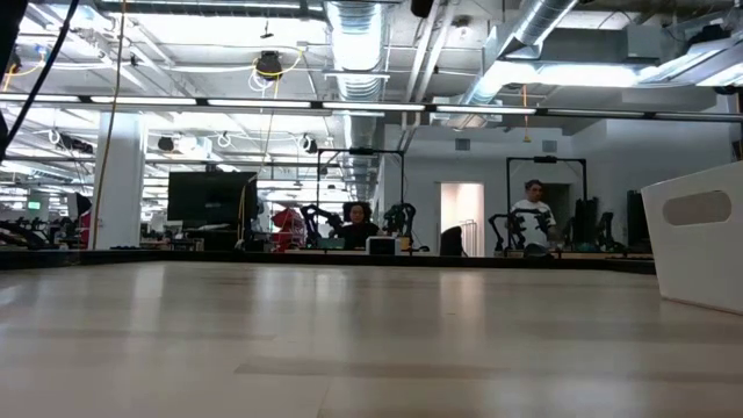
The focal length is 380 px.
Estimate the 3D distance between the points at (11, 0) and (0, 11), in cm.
1.6
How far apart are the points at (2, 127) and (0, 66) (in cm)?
6.2
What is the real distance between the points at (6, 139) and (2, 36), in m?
0.104
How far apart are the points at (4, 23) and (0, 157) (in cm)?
13.5
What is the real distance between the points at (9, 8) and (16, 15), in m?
0.008
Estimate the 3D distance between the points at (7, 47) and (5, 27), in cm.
1.9
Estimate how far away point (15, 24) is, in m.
0.395
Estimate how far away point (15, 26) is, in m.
0.395
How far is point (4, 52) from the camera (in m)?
0.391
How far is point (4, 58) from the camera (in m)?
0.392
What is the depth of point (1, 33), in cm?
38.5
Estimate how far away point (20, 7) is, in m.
0.395
